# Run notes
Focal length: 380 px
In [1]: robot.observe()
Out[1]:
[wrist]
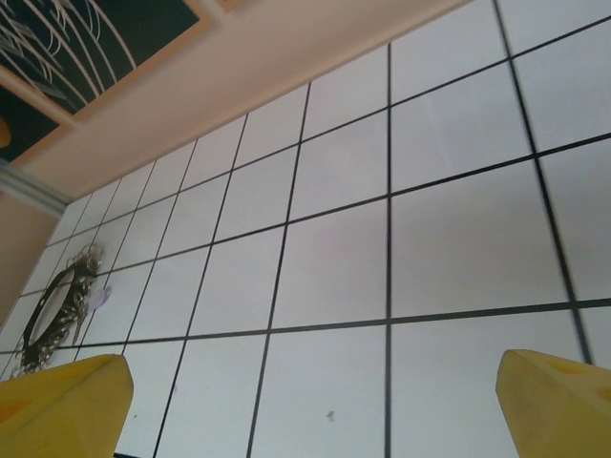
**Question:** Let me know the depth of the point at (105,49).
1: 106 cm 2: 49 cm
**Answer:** 2

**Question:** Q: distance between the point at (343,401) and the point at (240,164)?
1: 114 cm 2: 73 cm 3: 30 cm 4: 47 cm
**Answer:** 3

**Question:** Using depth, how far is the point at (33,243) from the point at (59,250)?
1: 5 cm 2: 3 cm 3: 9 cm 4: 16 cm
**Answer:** 4

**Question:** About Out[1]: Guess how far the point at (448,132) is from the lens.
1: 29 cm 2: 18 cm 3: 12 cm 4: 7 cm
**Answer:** 1

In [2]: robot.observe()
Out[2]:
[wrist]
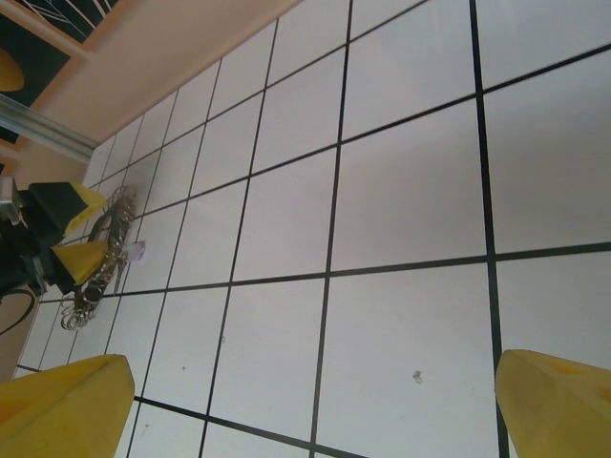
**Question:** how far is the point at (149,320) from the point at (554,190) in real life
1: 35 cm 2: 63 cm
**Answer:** 1

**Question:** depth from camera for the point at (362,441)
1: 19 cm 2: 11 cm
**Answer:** 1

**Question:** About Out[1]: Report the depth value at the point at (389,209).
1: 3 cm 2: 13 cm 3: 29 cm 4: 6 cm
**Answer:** 3

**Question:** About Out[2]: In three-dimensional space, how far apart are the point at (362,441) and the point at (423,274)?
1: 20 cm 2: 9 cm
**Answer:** 2

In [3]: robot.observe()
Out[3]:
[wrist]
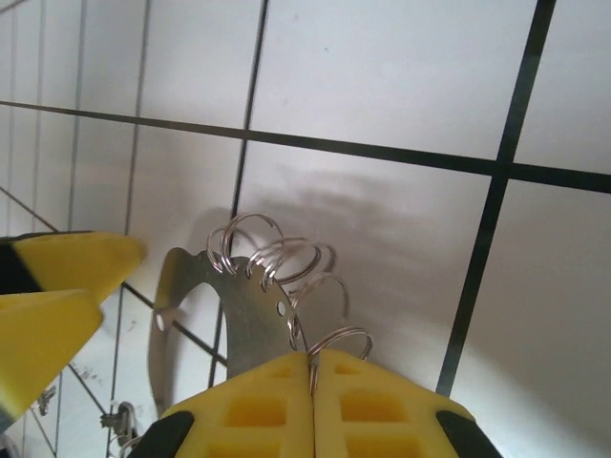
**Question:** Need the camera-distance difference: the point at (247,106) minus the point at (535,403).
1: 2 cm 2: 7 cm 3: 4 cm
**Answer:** 2

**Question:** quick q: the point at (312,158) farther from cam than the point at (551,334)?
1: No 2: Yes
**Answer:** 2

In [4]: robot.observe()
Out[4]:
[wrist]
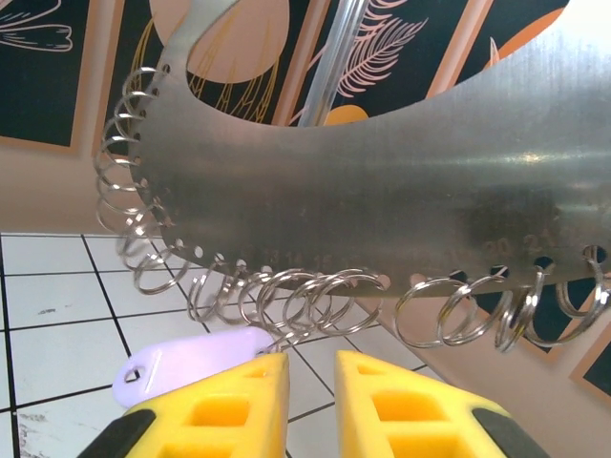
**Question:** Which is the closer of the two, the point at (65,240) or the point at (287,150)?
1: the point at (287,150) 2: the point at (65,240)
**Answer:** 1

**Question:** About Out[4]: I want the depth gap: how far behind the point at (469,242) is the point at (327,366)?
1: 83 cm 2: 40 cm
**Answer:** 2

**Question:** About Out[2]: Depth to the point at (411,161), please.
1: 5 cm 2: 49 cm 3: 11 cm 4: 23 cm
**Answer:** 4

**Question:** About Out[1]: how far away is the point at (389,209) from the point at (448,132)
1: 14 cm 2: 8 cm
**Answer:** 2

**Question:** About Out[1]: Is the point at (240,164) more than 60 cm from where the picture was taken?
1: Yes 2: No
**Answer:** 2

